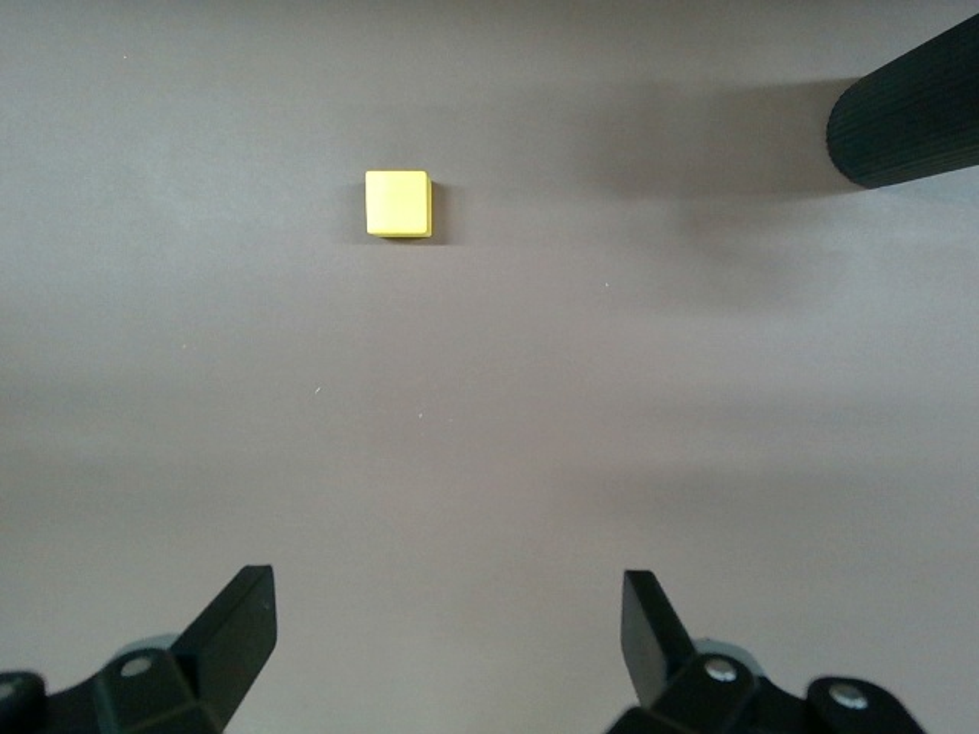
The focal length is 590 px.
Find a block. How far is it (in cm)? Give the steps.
Location: (398, 201)
Edge pixels: (364, 204), (432, 204)
Size in pixels = 432 - 364 = 68 px
Actual size ≈ 5.4 cm
Distance from the camera = focal length · actual size / size in pixels = 590 · 5.4 / 68 = 46.9 cm
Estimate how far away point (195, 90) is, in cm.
51.1
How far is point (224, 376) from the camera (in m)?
0.552
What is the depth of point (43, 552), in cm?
58.1
